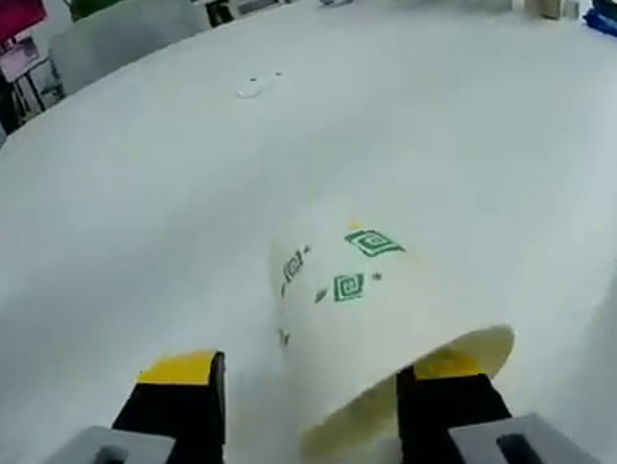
Where in the image do you see the white worktop, and how far from the camera (in centimeters)?
(265, 177), 25.1cm
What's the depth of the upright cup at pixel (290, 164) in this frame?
No upright cup in view, so I can't say.
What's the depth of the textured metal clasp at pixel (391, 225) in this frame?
I can't answer that: there isn't a textured metal clasp in the photo.
